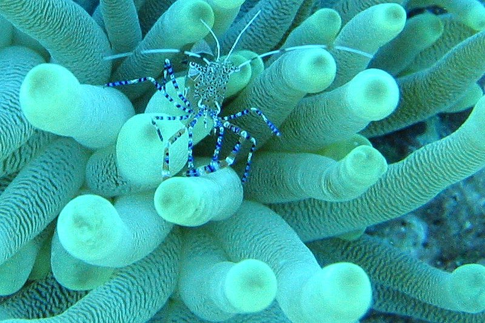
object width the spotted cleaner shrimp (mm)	23
